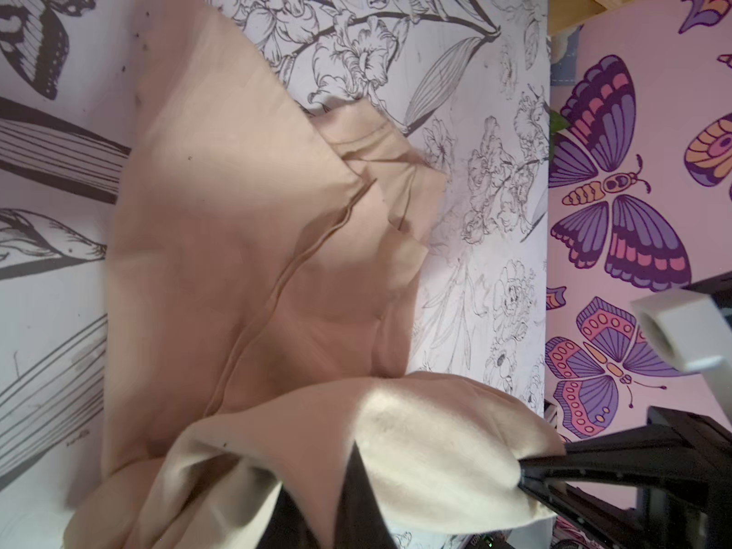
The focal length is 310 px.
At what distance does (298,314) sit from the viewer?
0.628ft

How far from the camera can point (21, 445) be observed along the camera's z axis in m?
0.115

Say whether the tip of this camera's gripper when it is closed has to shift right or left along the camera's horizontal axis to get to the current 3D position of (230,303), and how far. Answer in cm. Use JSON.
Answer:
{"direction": "left", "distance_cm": 6.3}

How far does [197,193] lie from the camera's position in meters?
0.144

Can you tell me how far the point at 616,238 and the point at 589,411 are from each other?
0.305 metres

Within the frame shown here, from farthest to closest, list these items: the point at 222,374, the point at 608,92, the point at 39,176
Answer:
1. the point at 608,92
2. the point at 222,374
3. the point at 39,176

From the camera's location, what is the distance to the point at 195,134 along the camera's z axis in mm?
136

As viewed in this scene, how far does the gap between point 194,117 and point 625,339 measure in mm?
662

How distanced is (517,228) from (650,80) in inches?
9.32

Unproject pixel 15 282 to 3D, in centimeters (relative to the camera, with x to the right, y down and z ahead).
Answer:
(-14.4, 0.3, 10.9)

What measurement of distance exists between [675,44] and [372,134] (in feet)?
1.441

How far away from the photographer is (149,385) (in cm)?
13.7

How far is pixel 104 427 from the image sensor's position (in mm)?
130

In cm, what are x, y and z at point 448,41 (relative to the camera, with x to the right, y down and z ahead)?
(7.4, -20.1, 29.2)

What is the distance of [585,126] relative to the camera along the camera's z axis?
0.496 meters

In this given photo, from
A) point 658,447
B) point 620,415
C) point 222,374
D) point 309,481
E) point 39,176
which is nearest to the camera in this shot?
point 309,481

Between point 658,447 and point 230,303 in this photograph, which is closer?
point 230,303

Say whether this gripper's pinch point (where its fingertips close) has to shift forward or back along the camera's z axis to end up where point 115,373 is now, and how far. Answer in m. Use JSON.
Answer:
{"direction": "forward", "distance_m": 0.034}

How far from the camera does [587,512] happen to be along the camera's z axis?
0.178 meters

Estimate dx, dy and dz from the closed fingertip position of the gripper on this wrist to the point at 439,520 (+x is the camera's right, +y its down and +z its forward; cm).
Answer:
(4.7, 6.5, 6.4)

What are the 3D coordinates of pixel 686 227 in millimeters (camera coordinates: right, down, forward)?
(419, -59, 465)

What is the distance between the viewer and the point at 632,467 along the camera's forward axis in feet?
0.569

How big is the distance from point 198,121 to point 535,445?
24.4 centimetres

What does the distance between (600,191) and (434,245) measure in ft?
1.175

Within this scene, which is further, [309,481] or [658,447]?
[658,447]

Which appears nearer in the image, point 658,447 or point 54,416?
point 54,416

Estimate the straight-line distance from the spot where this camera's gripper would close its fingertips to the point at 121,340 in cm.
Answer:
10.9
